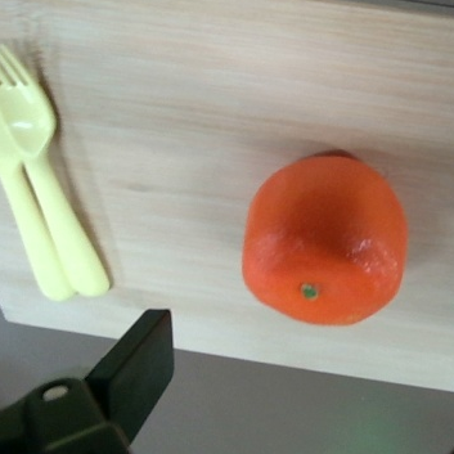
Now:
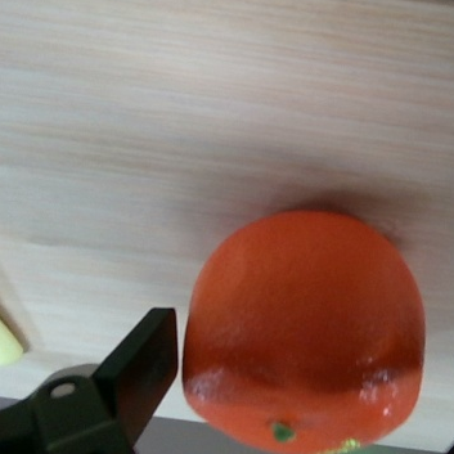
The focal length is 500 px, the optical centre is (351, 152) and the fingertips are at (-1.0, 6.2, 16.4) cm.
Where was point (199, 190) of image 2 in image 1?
[254, 145]
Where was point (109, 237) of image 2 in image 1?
[186, 184]
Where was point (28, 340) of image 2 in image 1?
[114, 276]
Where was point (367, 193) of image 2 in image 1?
[367, 145]
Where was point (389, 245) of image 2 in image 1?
[382, 179]
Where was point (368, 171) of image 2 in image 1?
[368, 128]
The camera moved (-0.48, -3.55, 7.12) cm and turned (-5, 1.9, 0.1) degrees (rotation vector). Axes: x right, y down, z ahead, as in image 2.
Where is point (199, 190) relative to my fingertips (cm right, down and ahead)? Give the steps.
Match in image 1: (254, 145)
Lens distortion: small
With the camera's turn undone = (254, 145) rotated by (5, -1.9, -0.1) degrees = (236, 101)
Shift in y = 101 - 190 = -89 px
Pixels from centre = 101 - 152 = -51 px
Depth = (focal length × move down - pixels from centre × move ahead) / shift = (500 × (-3.55) - (-51) × 7.12) / (-89) = (-1775 - (-363.12)) / (-89) = -1411.88 / (-89) = 15.9 cm
Right of the camera = (x - centre x) × depth / focal length = (199 - 351) × 15.9 / 500 = -4.8 cm
Down from the camera = (y - centre y) × depth / focal length = (190 - 152) × 15.9 / 500 = 1.2 cm
Offset = (right, down, depth) - fingertips = (-4.8, 1.2, 15.9) - (-1.0, 6.2, 16.4) = (-3.8, -5.0, -0.5) cm
Would the fingertips close on that exact spot? no
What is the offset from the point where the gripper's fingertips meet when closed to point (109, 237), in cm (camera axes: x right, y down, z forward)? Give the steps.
Match in image 1: (186, 184)
Lens distortion: small
With the camera's turn undone = (186, 184) rotated by (5, -1.9, -0.1) degrees = (168, 141)
Shift in y = 141 - 237 = -96 px
Pixels from centre = 141 - 152 = -11 px
Depth = (focal length × move down - pixels from centre × move ahead) / shift = (500 × (-3.55) - (-11) × 7.12) / (-96) = (-1775 - (-78.32)) / (-96) = -1696.68 / (-96) = 17.7 cm
Right of the camera = (x - centre x) × depth / focal length = (109 - 351) × 17.7 / 500 = -8.6 cm
Down from the camera = (y - centre y) × depth / focal length = (237 - 152) × 17.7 / 500 = 3.0 cm
Offset = (right, down, depth) - fingertips = (-8.6, 3.0, 17.7) - (-1.0, 6.2, 16.4) = (-7.6, -3.2, 1.3) cm
Would the fingertips close on that exact spot? no
